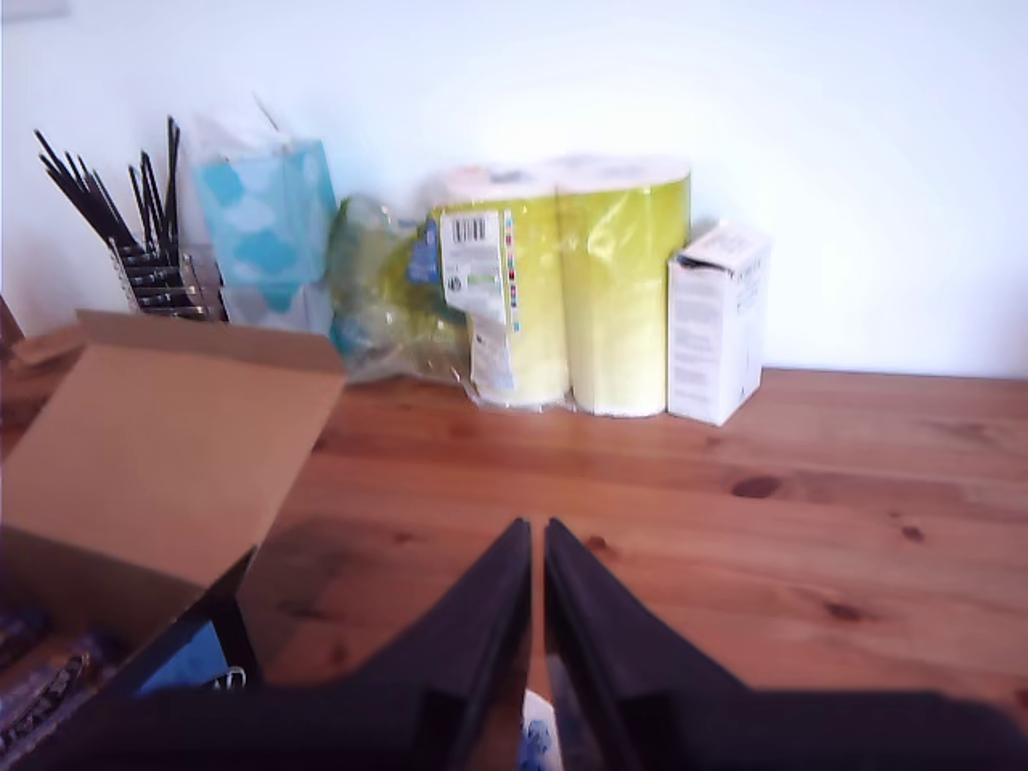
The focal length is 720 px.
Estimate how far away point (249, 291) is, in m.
0.751
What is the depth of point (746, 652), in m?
0.426
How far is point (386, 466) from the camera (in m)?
0.648
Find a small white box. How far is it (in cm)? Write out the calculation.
Location: (718, 273)
Edges: (708, 422), (722, 225)
Apparent size = sqrt((722 - 708)^2 + (422 - 225)^2) = 197 px
Actual size ≈ 17.7 cm
Depth = focal length * actual size / apparent size = 720 * 17.7 / 197 = 64.7 cm
